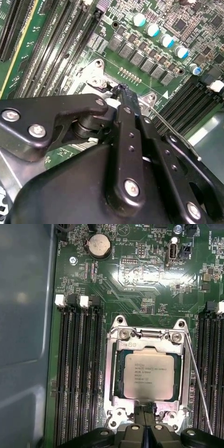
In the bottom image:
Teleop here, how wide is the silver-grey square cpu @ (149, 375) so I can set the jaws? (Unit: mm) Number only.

44

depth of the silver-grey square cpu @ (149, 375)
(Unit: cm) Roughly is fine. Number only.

16

